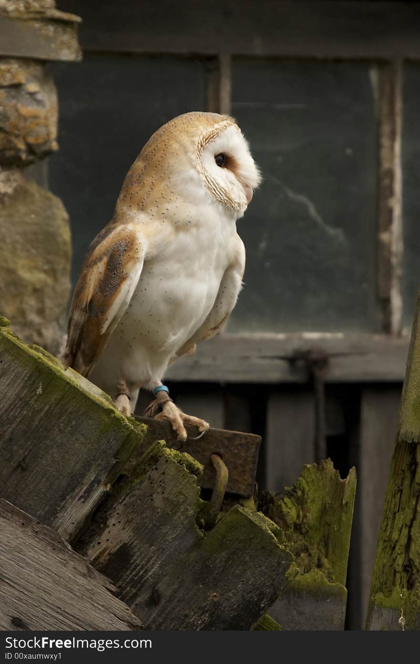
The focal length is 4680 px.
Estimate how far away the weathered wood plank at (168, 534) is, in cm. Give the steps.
Edge pixels: (107, 497), (258, 622)
Physical size ≈ 13.8 cm
Size in pixels = √((258 - 107)² + (622 - 497)²) = 196 px
Depth = focal length · physical size / size in pixels = 4680 · 13.8 / 196 = 329.5 cm
